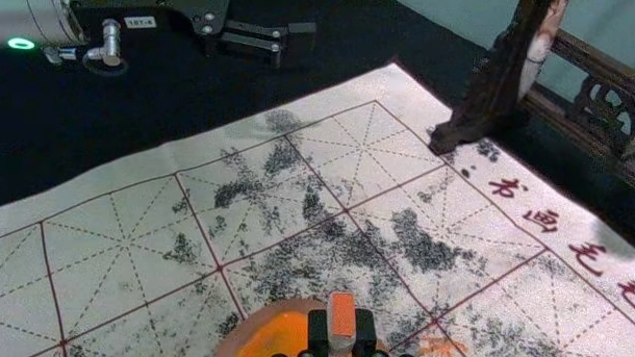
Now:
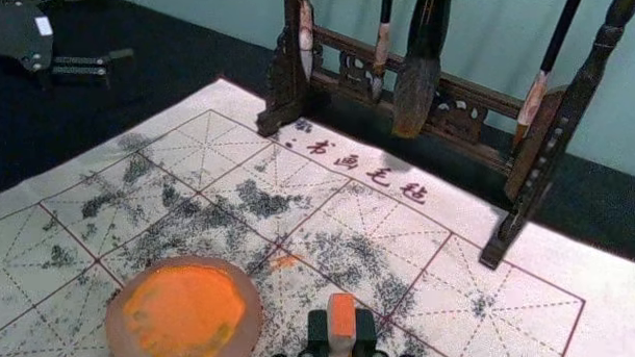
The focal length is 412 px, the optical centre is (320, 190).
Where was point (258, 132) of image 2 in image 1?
[429, 146]
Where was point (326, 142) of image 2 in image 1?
[515, 181]
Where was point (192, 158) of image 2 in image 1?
[345, 161]
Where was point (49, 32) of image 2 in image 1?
out of view
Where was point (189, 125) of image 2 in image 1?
[349, 115]
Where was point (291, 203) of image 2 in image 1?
[459, 260]
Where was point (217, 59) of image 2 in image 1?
[394, 38]
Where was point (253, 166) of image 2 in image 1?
[416, 191]
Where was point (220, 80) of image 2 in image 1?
[392, 65]
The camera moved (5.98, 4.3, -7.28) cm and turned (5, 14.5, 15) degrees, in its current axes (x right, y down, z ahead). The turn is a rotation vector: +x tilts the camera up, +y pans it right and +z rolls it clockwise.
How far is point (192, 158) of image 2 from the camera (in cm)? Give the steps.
In image 1: (345, 161)
Lens distortion: small
With the camera's turn undone = (345, 161) rotated by (-5, -14.5, -15) degrees = (237, 205)
Disparity in y = 205 - 158 = 47 px
Pixels from centre = 205 - 190 = 15 px
Depth = (focal length · move down - pixels from centre · move ahead) / disparity = (412 · 4.3 - 15 · (-7.28)) / 47 = (1771.6 - (-109.2)) / 47 = 1880.8 / 47 = 40.0 cm
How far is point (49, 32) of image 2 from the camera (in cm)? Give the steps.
In image 1: out of view, so can't triangulate
Depth by eye ≈ 31.2 cm
